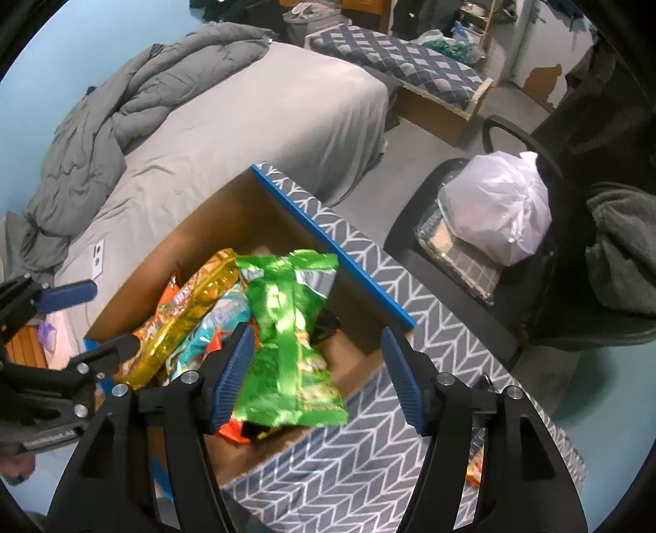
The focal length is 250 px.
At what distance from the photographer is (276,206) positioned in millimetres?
268

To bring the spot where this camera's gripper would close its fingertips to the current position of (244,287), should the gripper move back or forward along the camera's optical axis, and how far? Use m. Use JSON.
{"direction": "forward", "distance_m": 0.057}

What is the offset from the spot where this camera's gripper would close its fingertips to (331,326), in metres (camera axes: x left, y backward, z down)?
(-0.011, -0.081, 0.015)

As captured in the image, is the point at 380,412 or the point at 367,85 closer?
the point at 380,412

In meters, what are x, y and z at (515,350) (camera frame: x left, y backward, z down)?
(-0.342, -0.317, 0.146)

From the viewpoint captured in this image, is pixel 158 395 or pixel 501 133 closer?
pixel 158 395

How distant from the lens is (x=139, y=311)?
26.1 centimetres

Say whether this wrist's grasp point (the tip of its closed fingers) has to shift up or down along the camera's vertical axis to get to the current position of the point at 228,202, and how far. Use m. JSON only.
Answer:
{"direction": "up", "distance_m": 0.105}

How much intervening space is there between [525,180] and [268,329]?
1.833 ft

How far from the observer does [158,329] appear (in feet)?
0.747

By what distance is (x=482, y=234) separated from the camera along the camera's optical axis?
16.67 inches

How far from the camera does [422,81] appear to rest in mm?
946

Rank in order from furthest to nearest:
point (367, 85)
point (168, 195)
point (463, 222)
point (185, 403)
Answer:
point (367, 85) > point (168, 195) > point (463, 222) > point (185, 403)

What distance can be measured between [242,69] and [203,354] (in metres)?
1.267

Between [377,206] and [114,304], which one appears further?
[377,206]

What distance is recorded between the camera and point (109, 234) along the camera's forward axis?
0.695 m

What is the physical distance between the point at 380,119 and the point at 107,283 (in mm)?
1230

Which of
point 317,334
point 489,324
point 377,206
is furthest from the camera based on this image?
point 377,206

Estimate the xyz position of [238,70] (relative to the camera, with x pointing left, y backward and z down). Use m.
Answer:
(0.378, -0.905, -0.936)

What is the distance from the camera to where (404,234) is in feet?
1.745

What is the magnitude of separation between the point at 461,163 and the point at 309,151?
0.488m

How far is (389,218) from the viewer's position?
108.8 centimetres

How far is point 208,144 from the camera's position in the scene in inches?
29.36

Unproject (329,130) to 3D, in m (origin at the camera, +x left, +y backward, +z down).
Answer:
(-0.044, -0.791, -0.471)

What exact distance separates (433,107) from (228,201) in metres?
1.323

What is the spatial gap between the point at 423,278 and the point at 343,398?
0.249m

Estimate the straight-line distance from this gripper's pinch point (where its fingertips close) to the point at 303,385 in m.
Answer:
0.045
